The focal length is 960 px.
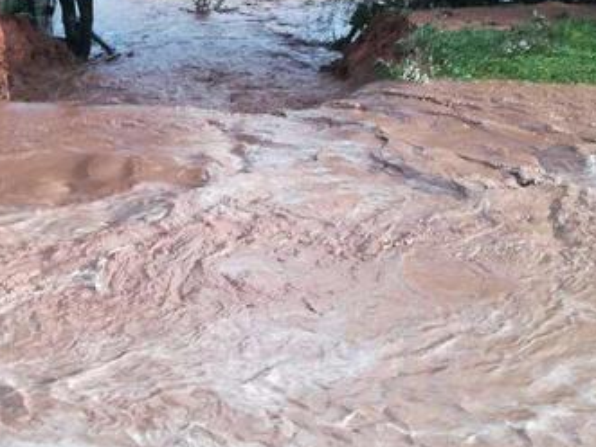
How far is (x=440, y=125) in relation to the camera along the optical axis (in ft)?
29.8

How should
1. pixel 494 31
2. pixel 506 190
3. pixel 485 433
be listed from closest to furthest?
pixel 485 433 → pixel 506 190 → pixel 494 31

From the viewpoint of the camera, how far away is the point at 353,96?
10.5 metres

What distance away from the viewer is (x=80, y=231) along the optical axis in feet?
20.8

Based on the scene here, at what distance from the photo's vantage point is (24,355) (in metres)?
4.75

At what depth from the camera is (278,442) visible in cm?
409

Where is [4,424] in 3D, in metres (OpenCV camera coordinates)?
(-1.27, 0.87, 4.14)

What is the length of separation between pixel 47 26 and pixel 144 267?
11.8 m

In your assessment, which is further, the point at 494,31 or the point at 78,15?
the point at 78,15

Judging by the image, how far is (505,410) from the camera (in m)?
4.49

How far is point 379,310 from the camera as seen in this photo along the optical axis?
545cm

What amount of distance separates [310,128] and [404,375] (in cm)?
457

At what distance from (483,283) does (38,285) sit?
2.62m

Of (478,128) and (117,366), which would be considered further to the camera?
(478,128)

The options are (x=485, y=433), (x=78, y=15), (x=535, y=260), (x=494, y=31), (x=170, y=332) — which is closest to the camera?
(x=485, y=433)

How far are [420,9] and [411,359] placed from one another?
36.5 ft

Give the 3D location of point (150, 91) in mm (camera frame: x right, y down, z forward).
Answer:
(-2119, -1898, 13530)

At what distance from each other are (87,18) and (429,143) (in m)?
9.00

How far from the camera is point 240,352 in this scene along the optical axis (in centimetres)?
489

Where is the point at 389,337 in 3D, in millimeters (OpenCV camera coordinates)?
(473, 591, 5136)

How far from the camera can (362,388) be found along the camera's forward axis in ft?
15.1

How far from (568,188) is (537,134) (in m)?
1.52

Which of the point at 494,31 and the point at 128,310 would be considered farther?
the point at 494,31
